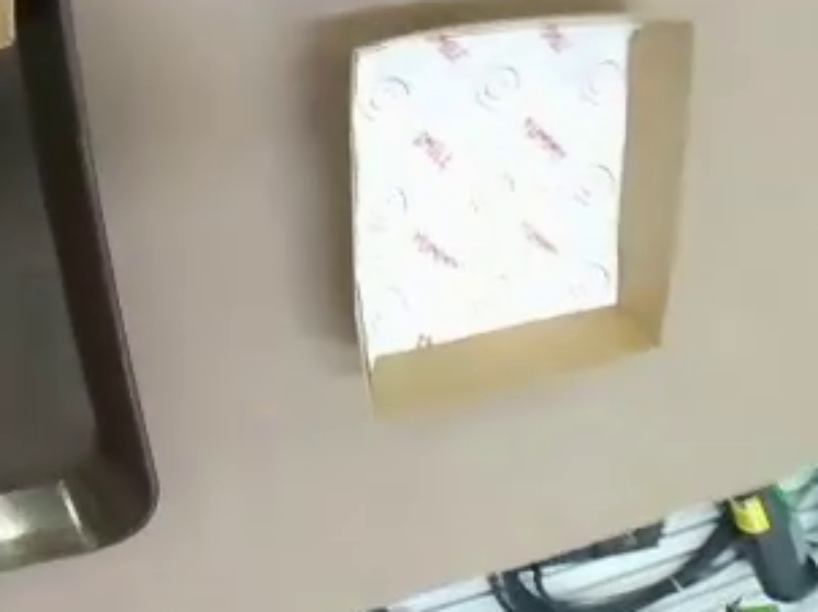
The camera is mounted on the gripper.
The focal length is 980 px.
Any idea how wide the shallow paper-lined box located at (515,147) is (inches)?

5.0 in.

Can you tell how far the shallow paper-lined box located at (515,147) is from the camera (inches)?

14.7 in.

